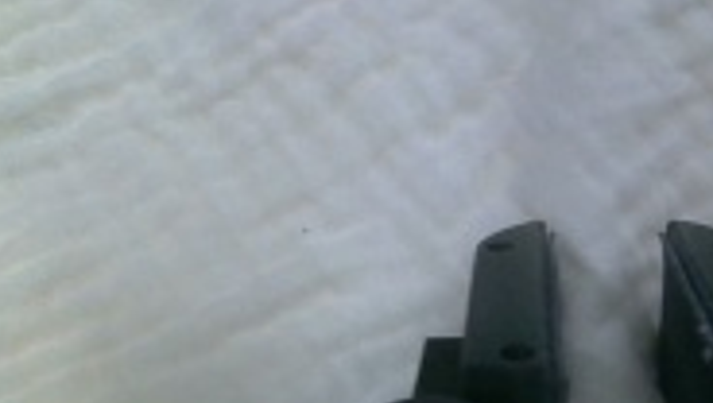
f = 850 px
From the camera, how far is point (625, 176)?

It's 0.104 metres away.

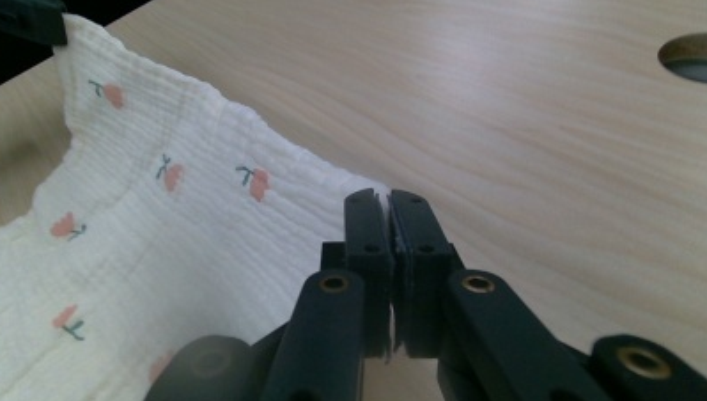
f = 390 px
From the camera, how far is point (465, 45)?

It's 0.276 metres away.

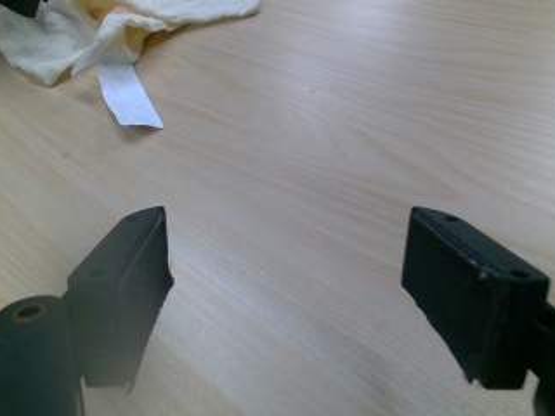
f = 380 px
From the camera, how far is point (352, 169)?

It's 0.199 metres away.

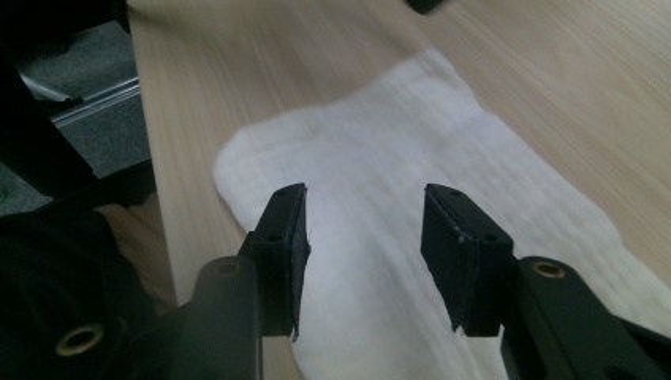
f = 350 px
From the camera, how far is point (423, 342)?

It's 0.142 metres away.

